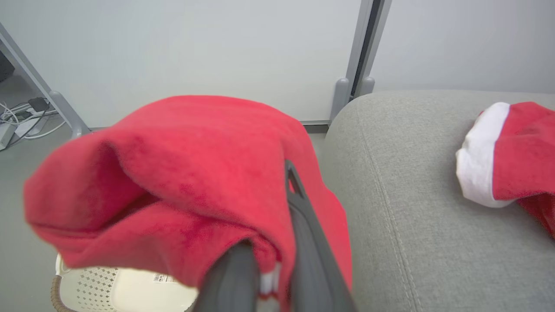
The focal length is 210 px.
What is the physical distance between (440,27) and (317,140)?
47.9 centimetres

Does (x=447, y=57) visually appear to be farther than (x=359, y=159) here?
Yes

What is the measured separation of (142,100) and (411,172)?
2.575 ft

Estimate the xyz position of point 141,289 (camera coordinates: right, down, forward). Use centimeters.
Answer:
(-31.1, 31.2, 47.1)

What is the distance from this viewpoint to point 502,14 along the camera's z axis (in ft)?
1.66

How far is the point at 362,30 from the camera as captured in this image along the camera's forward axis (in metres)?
0.55

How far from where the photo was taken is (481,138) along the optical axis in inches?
8.61

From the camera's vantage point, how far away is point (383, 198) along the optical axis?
0.825 ft

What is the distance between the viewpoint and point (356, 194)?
11.37 inches

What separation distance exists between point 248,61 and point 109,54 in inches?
15.77

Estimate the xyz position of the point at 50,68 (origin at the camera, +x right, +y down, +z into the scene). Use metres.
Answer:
(-0.702, -0.266, 0.615)

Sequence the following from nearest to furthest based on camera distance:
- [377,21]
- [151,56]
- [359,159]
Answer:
1. [359,159]
2. [377,21]
3. [151,56]

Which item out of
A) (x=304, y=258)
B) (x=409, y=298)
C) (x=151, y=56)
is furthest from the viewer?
(x=151, y=56)

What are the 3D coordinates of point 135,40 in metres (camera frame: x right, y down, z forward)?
(-0.385, -0.312, 0.565)

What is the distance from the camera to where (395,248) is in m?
0.21

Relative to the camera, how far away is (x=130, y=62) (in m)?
0.61

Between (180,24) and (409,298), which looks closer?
(409,298)

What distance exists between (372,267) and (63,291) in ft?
1.70

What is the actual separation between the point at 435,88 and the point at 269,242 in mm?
838

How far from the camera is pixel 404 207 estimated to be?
232mm

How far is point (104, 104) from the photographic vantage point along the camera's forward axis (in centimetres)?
71.1

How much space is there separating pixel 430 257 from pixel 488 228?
65mm
